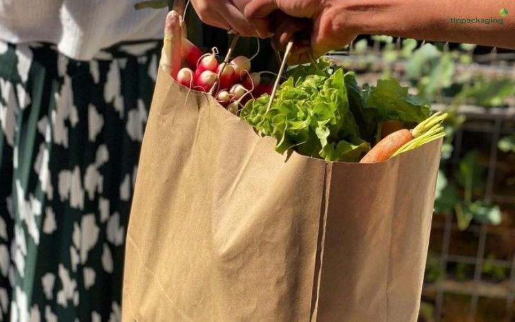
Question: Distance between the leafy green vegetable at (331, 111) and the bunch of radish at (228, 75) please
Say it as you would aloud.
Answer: Twenty-one centimetres

